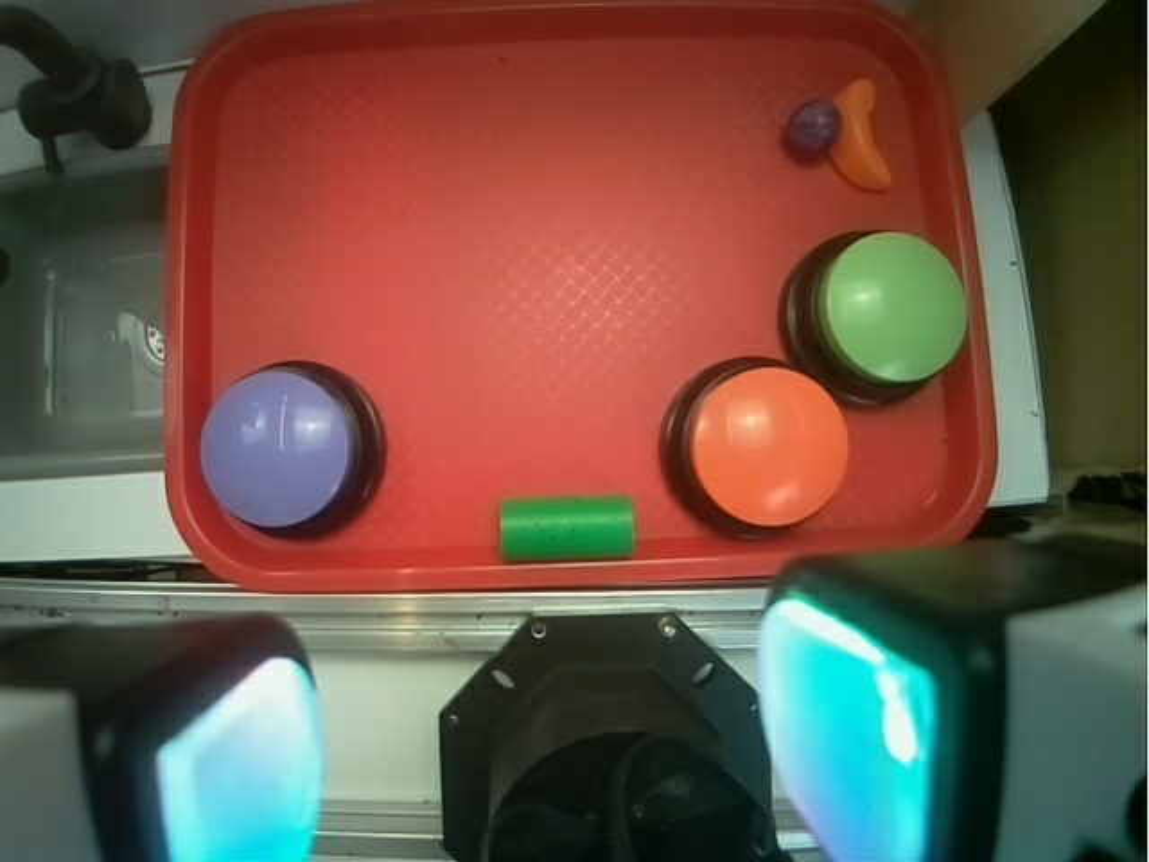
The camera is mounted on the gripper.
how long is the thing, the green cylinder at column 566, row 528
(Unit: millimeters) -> 62
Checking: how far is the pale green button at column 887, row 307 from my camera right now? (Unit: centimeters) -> 26.6
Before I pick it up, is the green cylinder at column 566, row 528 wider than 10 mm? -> Yep
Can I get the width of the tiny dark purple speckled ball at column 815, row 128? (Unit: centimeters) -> 2.9
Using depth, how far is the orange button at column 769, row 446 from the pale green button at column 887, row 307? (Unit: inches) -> 3.4
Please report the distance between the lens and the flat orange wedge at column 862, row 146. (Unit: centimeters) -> 29.3
